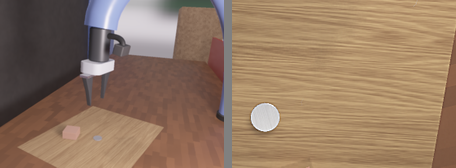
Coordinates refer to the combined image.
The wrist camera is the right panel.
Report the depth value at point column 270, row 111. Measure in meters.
0.238 m
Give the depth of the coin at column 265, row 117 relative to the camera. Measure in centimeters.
23.8 cm
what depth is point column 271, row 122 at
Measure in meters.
0.240 m
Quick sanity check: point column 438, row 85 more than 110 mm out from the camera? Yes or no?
yes
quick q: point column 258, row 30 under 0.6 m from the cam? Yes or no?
yes
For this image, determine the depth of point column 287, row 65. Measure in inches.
9.4 in
